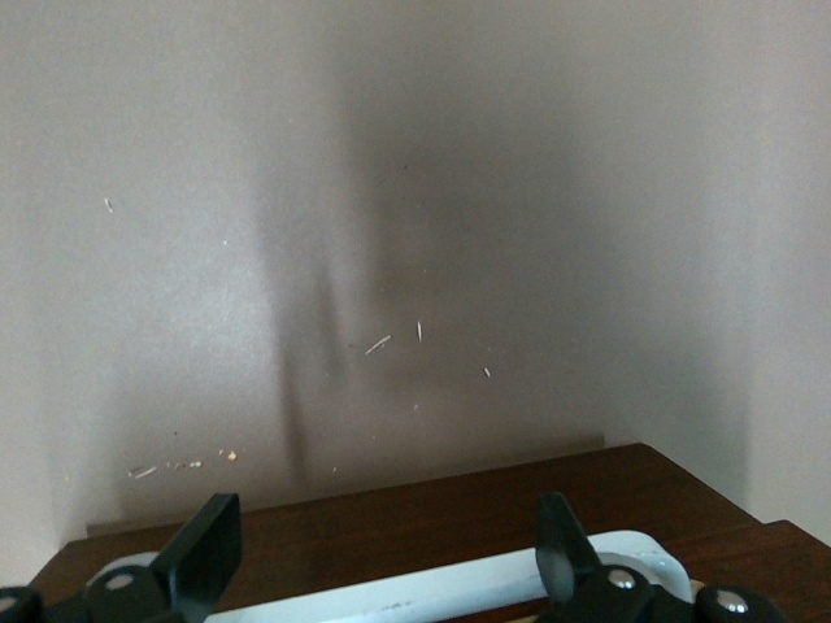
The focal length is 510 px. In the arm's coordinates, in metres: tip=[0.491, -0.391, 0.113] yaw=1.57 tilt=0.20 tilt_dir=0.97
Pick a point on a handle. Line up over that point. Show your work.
Handle: pixel (442, 591)
Spot straight below the gripper: (366, 387)
Error right in the picture ≈ 0.014 m
Error up in the picture ≈ -0.019 m
Picture right, in the arm's axes = (cos(yaw), sin(yaw)) = (cos(1.57), sin(1.57)) = (0.001, 1.000)
Picture up, in the arm's axes = (-sin(yaw), cos(yaw)) = (-1.000, 0.001)
Move = error right × picture right + error up × picture up = 0.014 × (0.001, 1.000) + (-0.019) × (-1.000, 0.001) = (0.019, 0.014) m
Goal = tip + move = (0.491, -0.391) + (0.019, 0.014) = (0.510, -0.377) m
Length of the move = √(0.019² + 0.014²) = 0.024 m
Lined up to begin with (within 0.02 m)? 0.024 ≥ 0.02, so no
